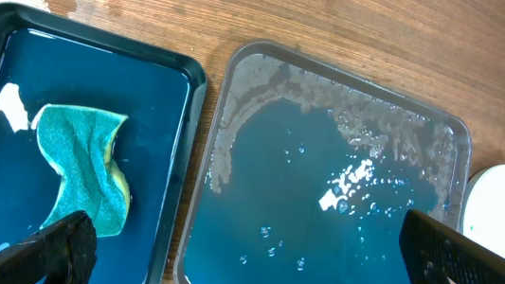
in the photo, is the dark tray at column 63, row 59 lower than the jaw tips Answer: nope
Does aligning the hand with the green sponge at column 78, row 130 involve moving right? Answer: nope
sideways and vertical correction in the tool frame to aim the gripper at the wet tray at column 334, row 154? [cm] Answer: 11.0 cm to the right / 14.2 cm down
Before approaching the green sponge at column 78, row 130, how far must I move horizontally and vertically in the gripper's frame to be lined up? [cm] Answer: 14.5 cm to the left / 5.2 cm down
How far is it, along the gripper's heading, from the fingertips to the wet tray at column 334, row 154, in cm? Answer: approximately 26.1 cm
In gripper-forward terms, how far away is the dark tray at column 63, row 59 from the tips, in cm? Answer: approximately 20.8 cm
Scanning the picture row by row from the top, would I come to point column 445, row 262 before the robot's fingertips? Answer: nope
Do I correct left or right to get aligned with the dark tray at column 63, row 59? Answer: left
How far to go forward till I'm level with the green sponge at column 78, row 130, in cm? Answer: approximately 16.0 cm
